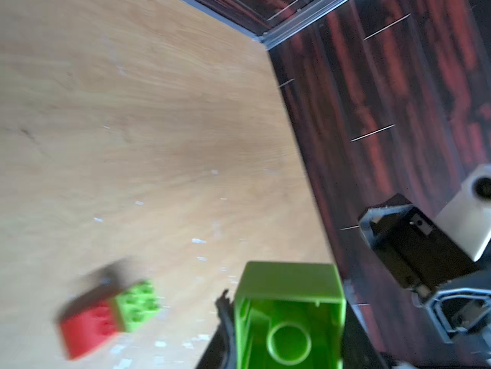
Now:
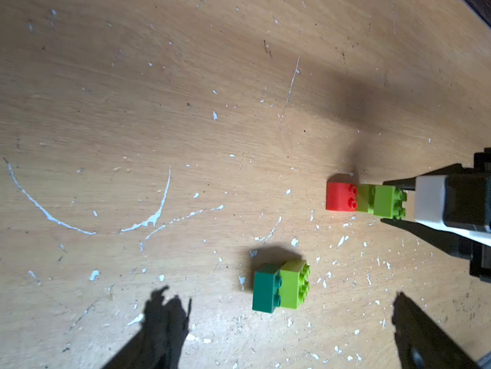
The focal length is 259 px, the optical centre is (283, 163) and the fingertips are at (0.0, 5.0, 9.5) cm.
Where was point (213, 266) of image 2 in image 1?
out of view
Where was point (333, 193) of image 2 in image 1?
[74, 333]
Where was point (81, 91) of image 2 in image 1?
out of view
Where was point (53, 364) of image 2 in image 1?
out of view
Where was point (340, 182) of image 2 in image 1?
[85, 310]
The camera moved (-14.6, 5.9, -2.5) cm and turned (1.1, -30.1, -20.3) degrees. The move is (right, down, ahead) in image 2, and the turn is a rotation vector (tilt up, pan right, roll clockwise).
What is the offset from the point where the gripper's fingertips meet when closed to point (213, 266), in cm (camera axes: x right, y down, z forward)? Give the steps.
Same point in image 1: out of view, so can't triangulate
Depth by eye ≈ 23.9 cm
Right of the camera ≈ -6.6 cm
Down from the camera ≈ 8.9 cm
Offset = (right, down, depth) - fingertips = (-6.6, 8.9, 23.9) - (0.0, 5.0, 9.5) = (-6.6, 3.9, 14.4) cm
Between the fingers? no
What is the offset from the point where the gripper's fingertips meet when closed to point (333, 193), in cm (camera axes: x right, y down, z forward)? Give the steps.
Same point in image 1: (74, 333)
Lens distortion: small
Without the rotation = (74, 333) rotated by (-1.1, 30.1, 20.3) degrees = (207, 254)
Disparity in x = 207 - 333 = -126 px
Pixels from centre = 207 - 283 = -76 px
Depth = (focal length · move right - pixels from centre · move ahead) / disparity = (259 · (-14.6) - (-76) · (-2.5)) / (-126) = (-3781.4 - 190) / (-126) = -3971.4 / (-126) = 31.5 cm
Right of the camera ≈ 6.0 cm
Down from the camera ≈ 3.4 cm
Offset = (right, down, depth) - fingertips = (6.0, 3.4, 31.5) - (0.0, 5.0, 9.5) = (6.0, -1.6, 22.0) cm
Between the fingers? no
